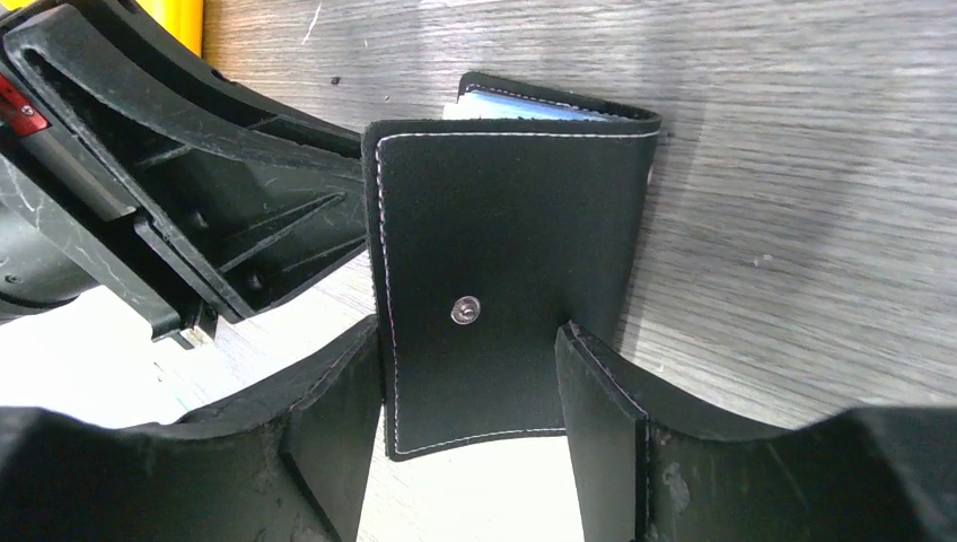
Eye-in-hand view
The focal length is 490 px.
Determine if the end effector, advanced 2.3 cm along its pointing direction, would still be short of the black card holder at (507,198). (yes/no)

No.

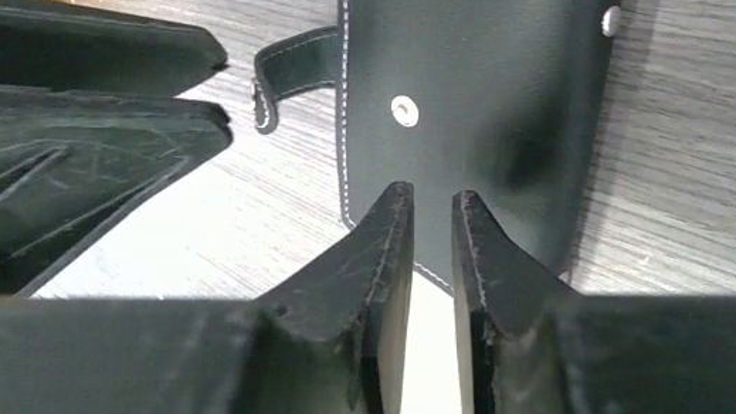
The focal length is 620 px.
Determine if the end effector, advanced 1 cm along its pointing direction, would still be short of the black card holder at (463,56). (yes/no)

Yes.

